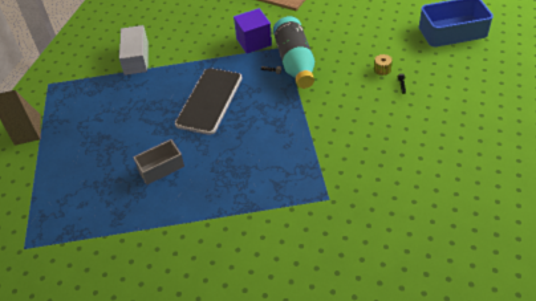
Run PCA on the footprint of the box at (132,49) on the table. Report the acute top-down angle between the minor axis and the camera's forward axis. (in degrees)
82 deg
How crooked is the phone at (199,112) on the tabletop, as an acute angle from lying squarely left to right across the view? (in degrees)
72 deg
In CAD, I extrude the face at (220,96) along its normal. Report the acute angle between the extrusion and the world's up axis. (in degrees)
1 deg
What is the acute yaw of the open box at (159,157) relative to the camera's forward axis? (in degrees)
63 deg
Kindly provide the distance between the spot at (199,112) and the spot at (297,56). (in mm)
195 mm
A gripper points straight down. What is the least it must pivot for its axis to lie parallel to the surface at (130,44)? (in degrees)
90 deg
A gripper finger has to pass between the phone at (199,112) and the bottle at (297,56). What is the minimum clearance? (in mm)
78 mm
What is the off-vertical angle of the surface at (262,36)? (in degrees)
0 deg
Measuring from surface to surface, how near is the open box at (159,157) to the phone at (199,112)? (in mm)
48 mm
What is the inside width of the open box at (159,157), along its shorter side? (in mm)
34 mm
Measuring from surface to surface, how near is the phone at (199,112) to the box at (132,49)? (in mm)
107 mm
